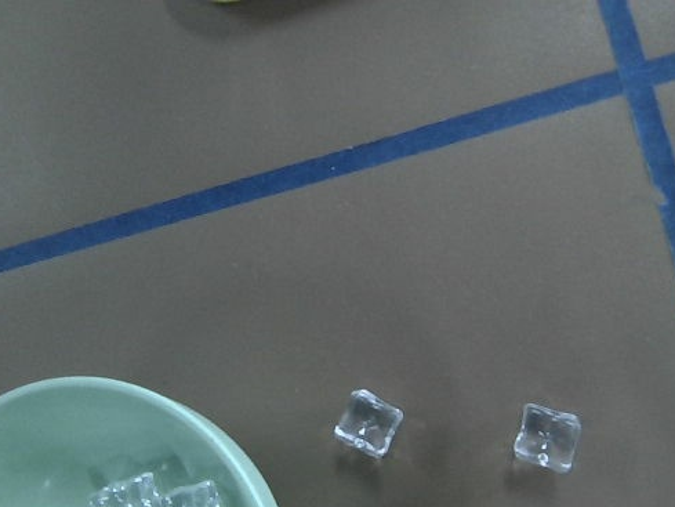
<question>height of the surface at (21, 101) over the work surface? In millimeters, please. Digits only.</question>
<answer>0</answer>
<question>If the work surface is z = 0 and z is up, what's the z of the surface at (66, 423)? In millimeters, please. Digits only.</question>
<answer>34</answer>
